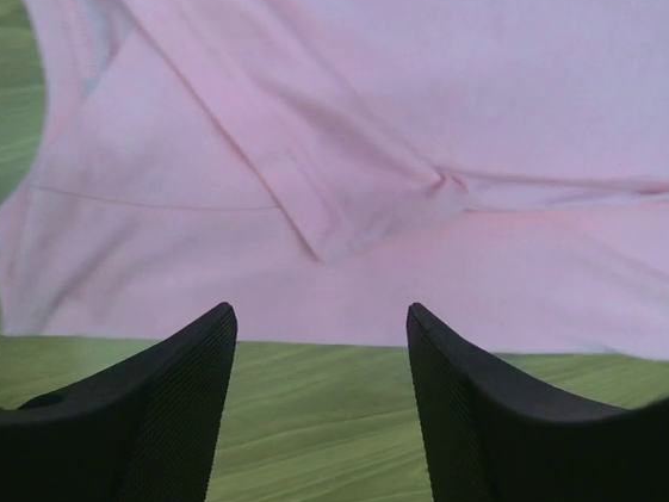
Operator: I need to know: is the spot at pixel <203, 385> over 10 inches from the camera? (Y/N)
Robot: N
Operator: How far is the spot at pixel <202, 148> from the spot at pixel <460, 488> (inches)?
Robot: 7.8
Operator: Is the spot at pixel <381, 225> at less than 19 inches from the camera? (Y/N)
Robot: Y
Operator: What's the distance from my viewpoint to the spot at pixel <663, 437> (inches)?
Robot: 1.4
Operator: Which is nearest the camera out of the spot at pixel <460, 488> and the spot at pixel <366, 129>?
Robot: spot at pixel <460, 488>
